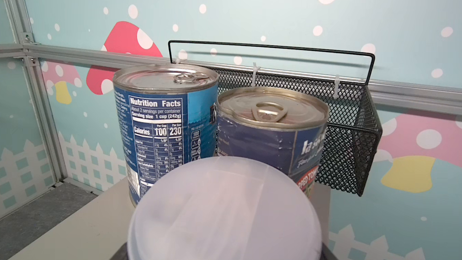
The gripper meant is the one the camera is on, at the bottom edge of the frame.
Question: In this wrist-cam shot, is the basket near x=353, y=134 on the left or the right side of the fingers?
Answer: right

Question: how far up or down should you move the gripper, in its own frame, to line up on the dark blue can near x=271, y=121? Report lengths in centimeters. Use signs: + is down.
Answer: -3.3

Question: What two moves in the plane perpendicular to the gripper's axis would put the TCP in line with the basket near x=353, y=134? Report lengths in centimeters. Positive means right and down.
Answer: +14.2, +2.9

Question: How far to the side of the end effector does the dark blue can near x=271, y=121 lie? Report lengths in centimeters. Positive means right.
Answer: +2.8

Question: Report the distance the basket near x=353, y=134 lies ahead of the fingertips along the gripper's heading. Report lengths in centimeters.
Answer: 15.4

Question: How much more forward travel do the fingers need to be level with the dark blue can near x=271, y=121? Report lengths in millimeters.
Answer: 53

